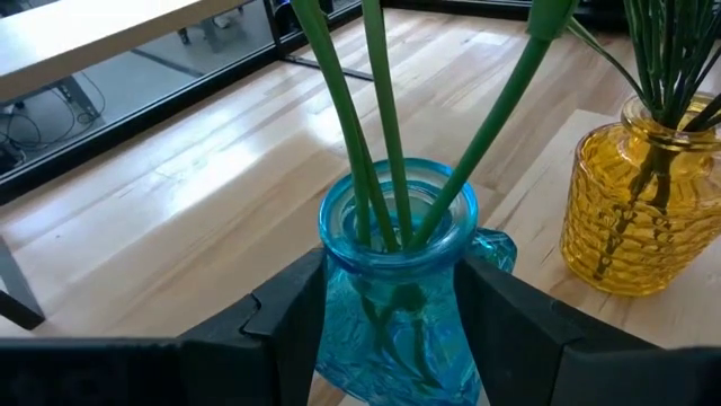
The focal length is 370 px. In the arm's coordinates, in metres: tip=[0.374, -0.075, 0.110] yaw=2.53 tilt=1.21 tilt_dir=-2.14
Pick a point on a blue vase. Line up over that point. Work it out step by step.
Blue vase: at (394, 354)
Where the gripper would land: (396, 269)
Error right in the image ~ -0.003 m
Error up in the image ~ -0.015 m
Image right, in the arm's axes = (cos(yaw), sin(yaw)) = (cos(2.53), sin(2.53)) = (-0.819, 0.574)
Image up, in the arm's axes = (-sin(yaw), cos(yaw)) = (-0.574, -0.819)
Move = error right * image right + error up * image up = -0.003 * (-0.819, 0.574) + (-0.015) * (-0.574, -0.819) = (0.011, 0.011) m
Target = tip + move = (0.374, -0.075) + (0.011, 0.011) = (0.385, -0.064) m
Distance to move = sqrt(0.011**2 + 0.011**2) = 0.016 m
Lined up before moving (within 0.02 m)? 0.016 < 0.02, so yes
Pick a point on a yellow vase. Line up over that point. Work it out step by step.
Yellow vase: at (632, 238)
Where the gripper would land: (396, 269)
Error right in the image ~ 0.118 m
Error up in the image ~ 0.055 m
Image right, in the arm's axes = (cos(yaw), sin(yaw)) = (cos(2.53), sin(2.53)) = (-0.819, 0.574)
Image up, in the arm's axes = (-sin(yaw), cos(yaw)) = (-0.574, -0.819)
Move = error right * image right + error up * image up = 0.118 * (-0.819, 0.574) + 0.055 * (-0.574, -0.819) = (-0.128, 0.023) m
Target = tip + move = (0.374, -0.075) + (-0.128, 0.023) = (0.246, -0.052) m
Distance to move = sqrt((-0.128)**2 + 0.023**2) = 0.130 m
Lined up before moving (within 0.02 m)? 0.130 >= 0.02, so no
